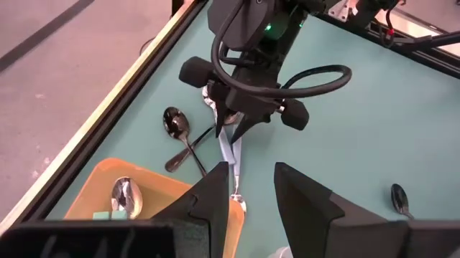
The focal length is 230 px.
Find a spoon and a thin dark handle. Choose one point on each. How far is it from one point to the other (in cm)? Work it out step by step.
Spoon: pixel (126, 196), depth ≈ 30.1 cm
Thin dark handle: pixel (173, 164), depth ≈ 35.5 cm
Offset across the image ≈ 5.8 cm
Depth offset = 35.5 − 30.1 = 5.4 cm
Total distance = √(offset across the image² + depth offset²) = √(5.8² + 5.4²) = 7.9 cm
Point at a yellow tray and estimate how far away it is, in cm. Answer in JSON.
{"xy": [162, 189], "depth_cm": 31.2}
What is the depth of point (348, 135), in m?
0.45
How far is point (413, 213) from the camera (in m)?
0.40
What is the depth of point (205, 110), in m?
0.41
